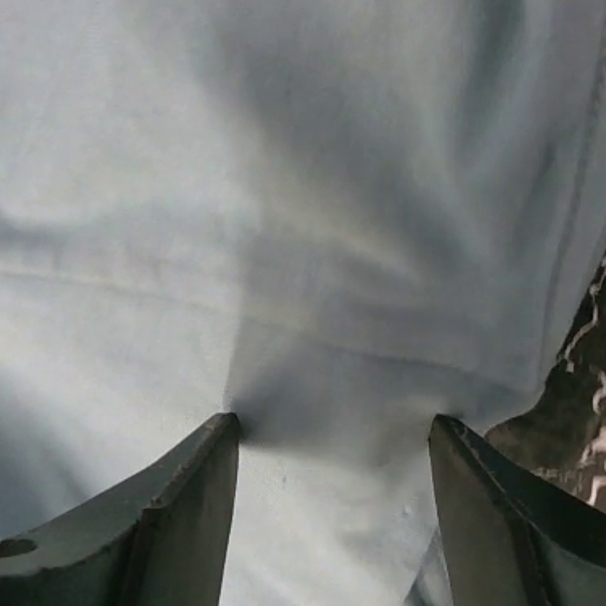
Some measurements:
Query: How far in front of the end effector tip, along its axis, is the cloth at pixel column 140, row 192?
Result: 35 mm
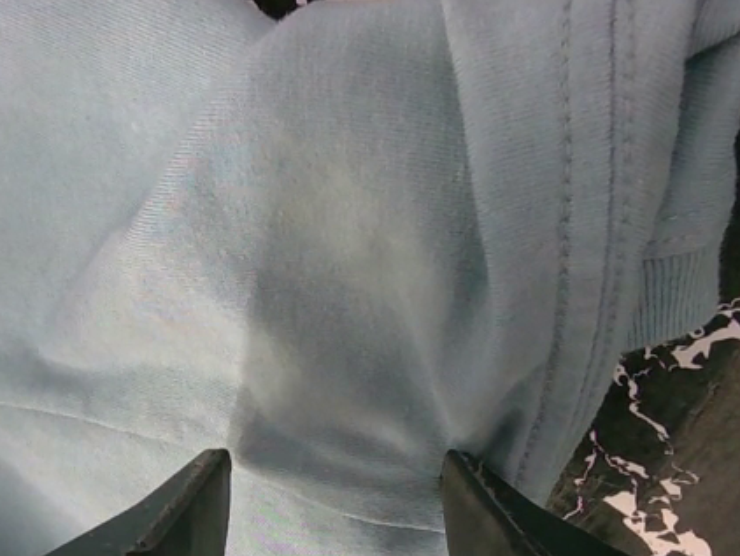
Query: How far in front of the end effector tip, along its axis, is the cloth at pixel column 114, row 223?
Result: 36 mm
